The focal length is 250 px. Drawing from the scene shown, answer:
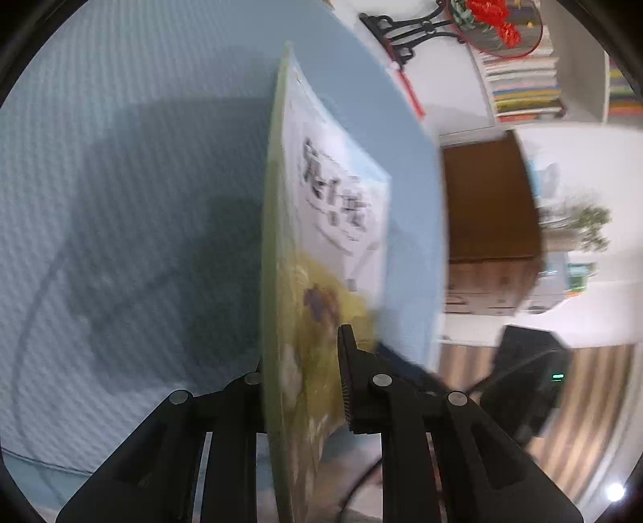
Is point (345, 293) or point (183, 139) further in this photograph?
point (345, 293)

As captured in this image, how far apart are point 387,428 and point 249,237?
0.103m

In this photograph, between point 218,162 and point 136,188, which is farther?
point 218,162

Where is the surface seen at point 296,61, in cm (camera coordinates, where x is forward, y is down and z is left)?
(13.9, -15.9, 1.7)

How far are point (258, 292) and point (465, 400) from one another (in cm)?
10.4

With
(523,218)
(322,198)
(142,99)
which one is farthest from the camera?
(523,218)

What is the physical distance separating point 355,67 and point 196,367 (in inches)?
12.21

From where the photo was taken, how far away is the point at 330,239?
167 mm

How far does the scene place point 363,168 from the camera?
0.204 meters

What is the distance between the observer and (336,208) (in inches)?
6.79

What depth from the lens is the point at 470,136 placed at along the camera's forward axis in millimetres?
528

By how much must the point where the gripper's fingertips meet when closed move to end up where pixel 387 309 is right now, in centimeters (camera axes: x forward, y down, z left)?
(10.0, 0.4, -6.7)

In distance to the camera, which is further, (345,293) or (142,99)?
(345,293)

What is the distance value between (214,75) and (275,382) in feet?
0.494

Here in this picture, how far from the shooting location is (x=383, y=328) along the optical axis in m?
0.225

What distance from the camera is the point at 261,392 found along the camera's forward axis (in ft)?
0.240

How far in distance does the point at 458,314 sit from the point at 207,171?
1.755m

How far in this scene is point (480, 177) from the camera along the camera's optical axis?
1.667ft

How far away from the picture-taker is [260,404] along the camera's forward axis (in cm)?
7.0

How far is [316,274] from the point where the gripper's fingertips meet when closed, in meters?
0.040

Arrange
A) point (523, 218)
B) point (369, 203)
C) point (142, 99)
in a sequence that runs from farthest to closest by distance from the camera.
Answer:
point (523, 218) → point (369, 203) → point (142, 99)

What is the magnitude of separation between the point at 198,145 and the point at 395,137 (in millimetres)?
254

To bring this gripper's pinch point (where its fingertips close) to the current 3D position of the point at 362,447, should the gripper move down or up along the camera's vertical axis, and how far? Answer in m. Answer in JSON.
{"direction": "down", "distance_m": 0.150}

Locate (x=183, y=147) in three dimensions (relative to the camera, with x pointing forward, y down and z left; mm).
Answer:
(91, -55, 62)

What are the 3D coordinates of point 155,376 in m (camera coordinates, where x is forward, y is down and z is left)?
(0.080, 0.045, 0.069)

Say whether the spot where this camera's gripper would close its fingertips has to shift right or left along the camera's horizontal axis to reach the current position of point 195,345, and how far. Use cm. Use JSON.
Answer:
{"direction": "left", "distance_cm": 5.5}

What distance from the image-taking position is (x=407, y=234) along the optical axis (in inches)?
10.79
